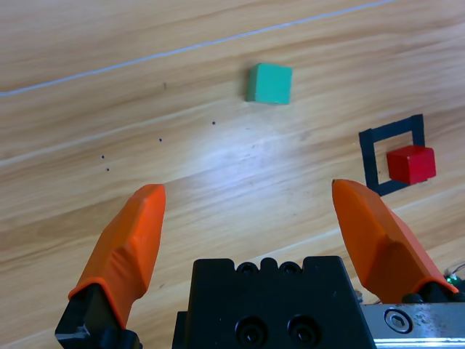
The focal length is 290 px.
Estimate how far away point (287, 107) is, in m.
0.36
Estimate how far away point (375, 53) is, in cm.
36.8
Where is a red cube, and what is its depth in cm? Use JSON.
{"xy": [410, 163], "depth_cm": 36.9}
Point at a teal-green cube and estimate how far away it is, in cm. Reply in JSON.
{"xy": [270, 83], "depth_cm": 31.1}
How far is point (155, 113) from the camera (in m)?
0.34
